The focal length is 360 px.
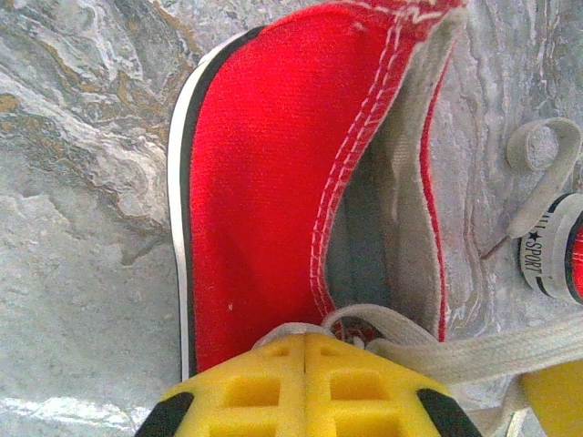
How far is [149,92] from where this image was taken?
0.349 ft

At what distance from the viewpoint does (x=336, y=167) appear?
0.080 meters

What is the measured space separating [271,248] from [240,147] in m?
0.025

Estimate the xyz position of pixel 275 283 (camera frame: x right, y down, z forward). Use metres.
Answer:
(-0.005, 0.016, 0.091)

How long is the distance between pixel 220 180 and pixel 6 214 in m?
0.059

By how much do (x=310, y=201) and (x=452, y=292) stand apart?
137mm

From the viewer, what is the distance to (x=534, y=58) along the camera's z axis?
202 mm

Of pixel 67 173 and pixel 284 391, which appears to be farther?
pixel 67 173

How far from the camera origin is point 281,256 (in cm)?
8.9

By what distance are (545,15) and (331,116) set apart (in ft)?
0.681

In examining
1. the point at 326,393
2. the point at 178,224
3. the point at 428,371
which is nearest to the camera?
the point at 326,393

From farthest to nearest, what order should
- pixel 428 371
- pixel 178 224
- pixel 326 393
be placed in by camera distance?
1. pixel 178 224
2. pixel 428 371
3. pixel 326 393

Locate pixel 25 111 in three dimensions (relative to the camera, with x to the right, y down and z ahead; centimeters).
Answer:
(-7.1, -2.8, 9.2)

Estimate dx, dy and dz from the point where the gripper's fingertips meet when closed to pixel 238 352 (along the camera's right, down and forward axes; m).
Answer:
(-0.017, 0.001, 0.002)

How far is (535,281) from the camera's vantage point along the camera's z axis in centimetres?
21.0

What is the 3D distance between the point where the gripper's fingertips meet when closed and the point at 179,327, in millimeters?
47

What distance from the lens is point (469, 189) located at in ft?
0.607

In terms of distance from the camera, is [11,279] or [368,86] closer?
[368,86]

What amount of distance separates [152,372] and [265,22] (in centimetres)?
12.3

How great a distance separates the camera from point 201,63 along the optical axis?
109 mm

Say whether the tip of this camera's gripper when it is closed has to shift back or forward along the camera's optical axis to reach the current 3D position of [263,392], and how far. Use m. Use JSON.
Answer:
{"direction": "back", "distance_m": 0.021}

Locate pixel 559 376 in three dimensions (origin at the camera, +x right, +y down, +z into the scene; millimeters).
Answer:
(64, 38, 86)

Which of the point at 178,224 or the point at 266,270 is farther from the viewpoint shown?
the point at 178,224

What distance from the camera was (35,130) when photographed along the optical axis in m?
0.094

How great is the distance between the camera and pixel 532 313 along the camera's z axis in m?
0.230

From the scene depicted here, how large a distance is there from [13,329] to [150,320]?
0.035m

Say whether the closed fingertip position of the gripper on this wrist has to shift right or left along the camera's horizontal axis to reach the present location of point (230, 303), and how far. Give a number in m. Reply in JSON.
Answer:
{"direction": "left", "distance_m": 0.018}
